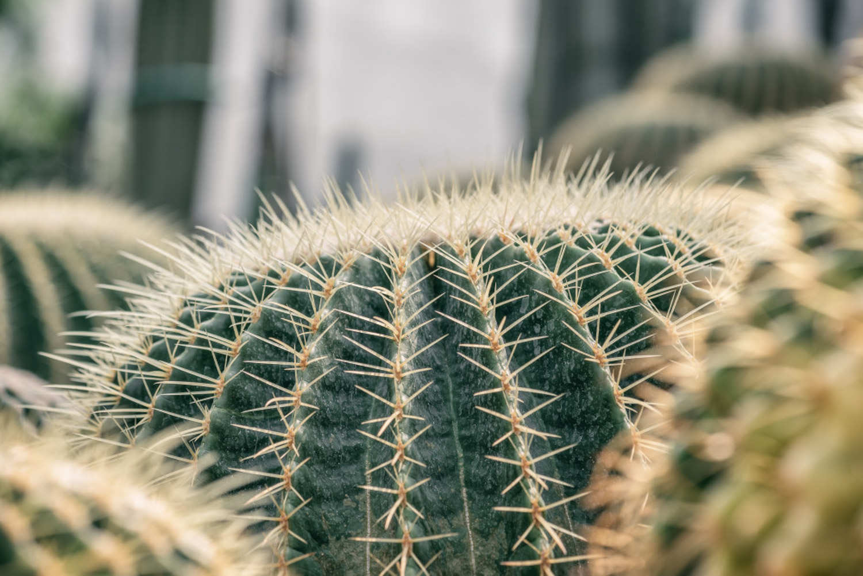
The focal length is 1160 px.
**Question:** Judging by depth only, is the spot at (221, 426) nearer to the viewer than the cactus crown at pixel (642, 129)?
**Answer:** yes

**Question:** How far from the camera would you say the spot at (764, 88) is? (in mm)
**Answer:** 2321 millimetres

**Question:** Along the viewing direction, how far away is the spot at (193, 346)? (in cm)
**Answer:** 125.5 centimetres

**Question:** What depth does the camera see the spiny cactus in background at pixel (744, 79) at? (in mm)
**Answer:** 2352 millimetres

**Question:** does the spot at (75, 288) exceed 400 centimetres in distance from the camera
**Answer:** no

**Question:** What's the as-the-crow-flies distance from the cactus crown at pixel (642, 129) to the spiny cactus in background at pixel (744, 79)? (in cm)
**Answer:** 40.8 centimetres

